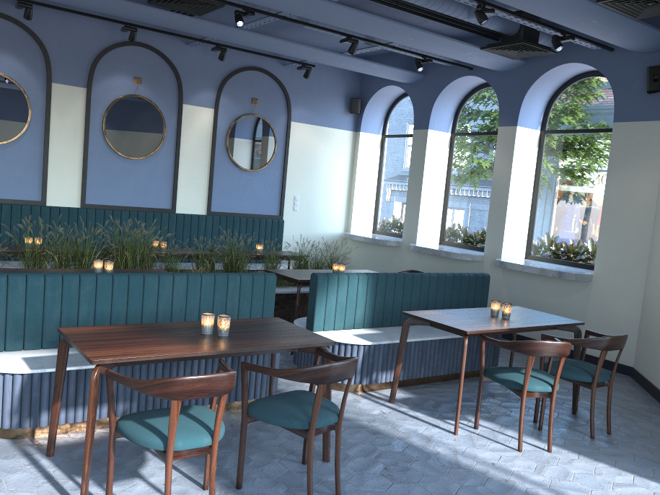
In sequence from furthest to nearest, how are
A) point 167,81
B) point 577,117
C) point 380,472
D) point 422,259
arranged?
point 422,259
point 167,81
point 577,117
point 380,472

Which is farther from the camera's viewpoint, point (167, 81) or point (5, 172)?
point (167, 81)

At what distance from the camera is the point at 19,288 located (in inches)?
160

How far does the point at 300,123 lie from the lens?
1009 cm

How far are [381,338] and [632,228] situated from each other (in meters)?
3.24

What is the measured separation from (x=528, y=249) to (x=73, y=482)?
21.6 feet

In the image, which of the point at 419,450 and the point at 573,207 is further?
the point at 573,207

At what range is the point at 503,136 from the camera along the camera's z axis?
8234 millimetres

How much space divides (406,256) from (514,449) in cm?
540

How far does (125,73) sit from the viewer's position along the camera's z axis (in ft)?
27.7

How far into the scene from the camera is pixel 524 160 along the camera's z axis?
824 centimetres

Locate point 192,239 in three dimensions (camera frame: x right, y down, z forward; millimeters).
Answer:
(-1983, -109, 9194)

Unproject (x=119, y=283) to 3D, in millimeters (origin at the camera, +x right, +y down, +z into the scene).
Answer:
(-1464, 248, 4434)

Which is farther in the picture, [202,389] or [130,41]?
[130,41]

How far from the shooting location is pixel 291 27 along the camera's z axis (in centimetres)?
904

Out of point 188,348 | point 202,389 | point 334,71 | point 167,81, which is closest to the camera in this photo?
point 202,389

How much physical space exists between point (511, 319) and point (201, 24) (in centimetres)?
486

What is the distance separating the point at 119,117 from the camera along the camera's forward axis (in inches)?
333

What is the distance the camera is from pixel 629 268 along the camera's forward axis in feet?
22.4

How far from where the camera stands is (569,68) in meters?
7.72

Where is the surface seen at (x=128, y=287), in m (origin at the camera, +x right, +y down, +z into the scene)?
(-1.42, 0.28, 4.49)

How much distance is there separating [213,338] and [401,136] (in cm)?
749

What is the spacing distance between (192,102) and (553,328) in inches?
234
